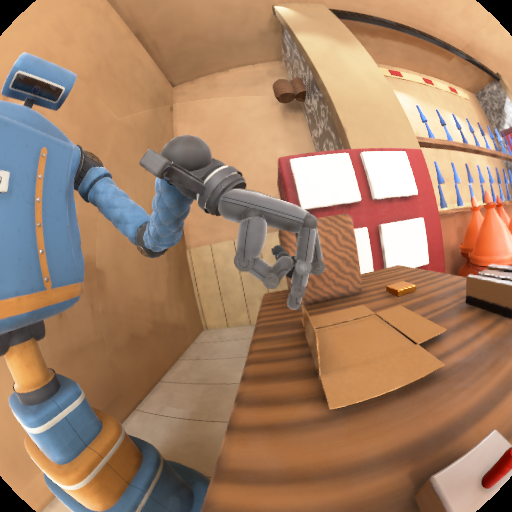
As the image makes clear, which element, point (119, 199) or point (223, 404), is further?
point (223, 404)

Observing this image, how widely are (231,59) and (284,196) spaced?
2.949 m

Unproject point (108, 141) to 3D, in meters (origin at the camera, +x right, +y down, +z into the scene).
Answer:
(-1.211, -0.940, 1.173)

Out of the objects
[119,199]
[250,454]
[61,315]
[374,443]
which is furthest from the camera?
[61,315]

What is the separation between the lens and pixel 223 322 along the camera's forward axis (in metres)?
2.542

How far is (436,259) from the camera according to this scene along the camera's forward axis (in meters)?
1.013

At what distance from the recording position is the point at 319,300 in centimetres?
49.8

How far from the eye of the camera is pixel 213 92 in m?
2.414

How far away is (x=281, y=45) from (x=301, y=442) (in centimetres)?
379.9

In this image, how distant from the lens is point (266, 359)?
0.287 meters

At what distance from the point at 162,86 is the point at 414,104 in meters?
4.221

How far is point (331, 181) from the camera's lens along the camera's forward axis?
40.06 inches

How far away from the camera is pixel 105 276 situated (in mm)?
1110

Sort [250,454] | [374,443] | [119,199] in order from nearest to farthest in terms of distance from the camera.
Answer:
[374,443], [250,454], [119,199]

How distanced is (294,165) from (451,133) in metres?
4.019

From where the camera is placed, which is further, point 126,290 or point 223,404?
point 126,290

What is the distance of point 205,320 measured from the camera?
256.4 cm

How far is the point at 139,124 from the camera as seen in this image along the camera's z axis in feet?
5.303

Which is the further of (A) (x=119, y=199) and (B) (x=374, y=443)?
(A) (x=119, y=199)

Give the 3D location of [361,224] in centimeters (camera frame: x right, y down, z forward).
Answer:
(61.1, -18.2, 106.1)

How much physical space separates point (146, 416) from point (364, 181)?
2047mm

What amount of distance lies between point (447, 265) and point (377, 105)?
1560mm

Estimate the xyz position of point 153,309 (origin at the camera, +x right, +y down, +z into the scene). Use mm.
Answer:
(-905, 472, 1599)
